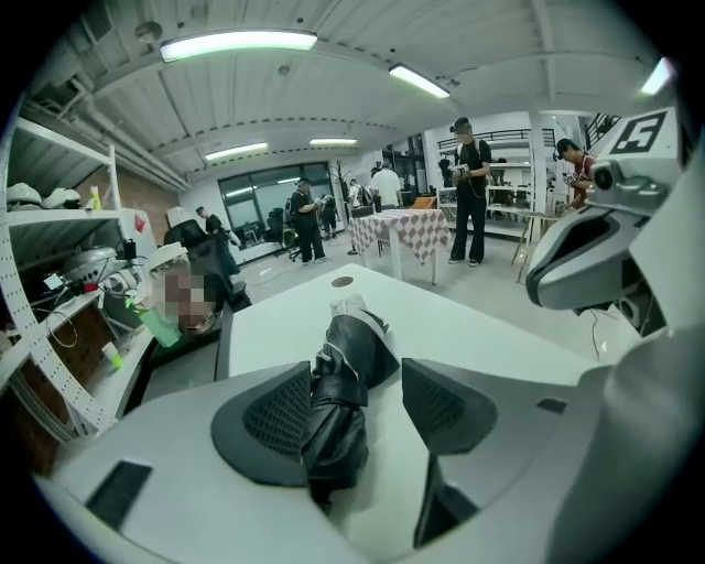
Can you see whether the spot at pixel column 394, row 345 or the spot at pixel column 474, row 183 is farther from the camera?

The spot at pixel column 474, row 183.

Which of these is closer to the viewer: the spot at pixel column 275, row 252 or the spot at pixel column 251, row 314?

The spot at pixel column 251, row 314.

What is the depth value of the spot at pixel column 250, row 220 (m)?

4.19 meters.

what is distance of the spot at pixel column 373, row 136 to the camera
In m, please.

3.80 meters.

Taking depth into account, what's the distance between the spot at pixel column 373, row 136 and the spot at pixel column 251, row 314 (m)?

5.42 meters.

